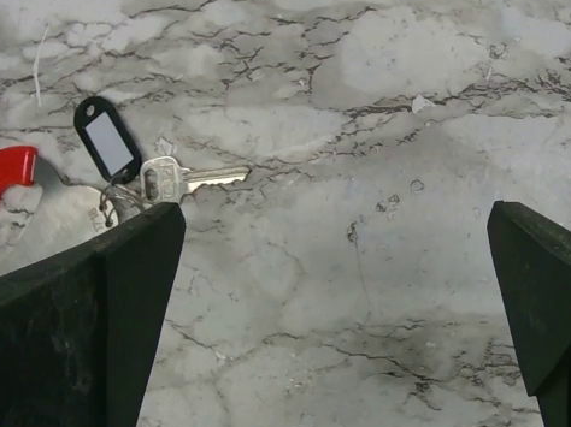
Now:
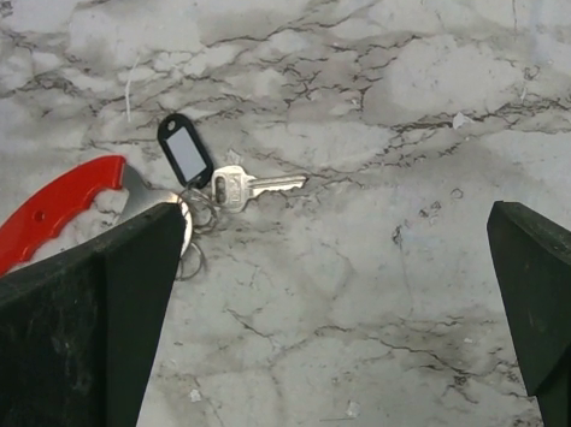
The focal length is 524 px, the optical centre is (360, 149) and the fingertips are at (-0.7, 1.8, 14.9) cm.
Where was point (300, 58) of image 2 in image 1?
[239, 32]
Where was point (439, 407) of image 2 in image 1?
[400, 416]
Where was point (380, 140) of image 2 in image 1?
[331, 126]
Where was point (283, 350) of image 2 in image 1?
[228, 361]
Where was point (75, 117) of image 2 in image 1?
out of view
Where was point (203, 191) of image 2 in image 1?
[130, 186]
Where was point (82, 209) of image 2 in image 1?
out of view
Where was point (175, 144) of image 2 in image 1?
[95, 132]
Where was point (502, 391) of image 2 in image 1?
[467, 397]
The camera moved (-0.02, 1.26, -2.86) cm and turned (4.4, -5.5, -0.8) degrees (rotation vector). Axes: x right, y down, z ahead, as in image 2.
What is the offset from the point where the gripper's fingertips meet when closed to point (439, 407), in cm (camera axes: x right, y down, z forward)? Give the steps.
Match in image 1: (400, 416)
Lens distortion: small
Without the rotation = (400, 416) rotated by (-4.4, 5.5, 0.8) degrees = (450, 473)
Parallax in y = 473 - 407 = 66 px
Pixels from centre = 473 - 149 = 324 px
Depth = (focal length * move down - pixels from centre * move ahead) / parallax = (524 * 1.26 - 324 * (-2.86)) / 66 = (660.24 - (-926.64)) / 66 = 1586.88 / 66 = 24.0 cm
Right of the camera = (x - centre x) * depth / focal length = (439 - 360) * 24.0 / 524 = 3.6 cm
Down from the camera = (y - centre y) * depth / focal length = (407 - 149) * 24.0 / 524 = 11.8 cm
From the fingertips = (right, down, depth) - fingertips = (3.6, 11.8, 24.0) - (-0.7, 1.8, 14.9) = (4.3, 10.0, 9.1) cm
Would the fingertips close on that exact spot? no
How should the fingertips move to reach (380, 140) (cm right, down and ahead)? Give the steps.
Match in image 1: (331, 126)
Lens distortion: small
Without the rotation = (331, 126) rotated by (-4.4, 5.5, 0.8) degrees = (381, 166)
Parallax in y = 166 - 140 = 26 px
Pixels from centre = 166 - 149 = 17 px
Depth = (focal length * move down - pixels from centre * move ahead) / parallax = (524 * 1.26 - 17 * (-2.86)) / 26 = (660.24 - (-48.62)) / 26 = 708.86 / 26 = 27.3 cm
Right of the camera = (x - centre x) * depth / focal length = (380 - 360) * 27.3 / 524 = 1.0 cm
Down from the camera = (y - centre y) * depth / focal length = (140 - 149) * 27.3 / 524 = -0.5 cm
From the fingertips = (right, down, depth) - fingertips = (1.0, -0.5, 27.3) - (-0.7, 1.8, 14.9) = (1.7, -2.3, 12.4) cm
Would the fingertips close on that exact spot? no
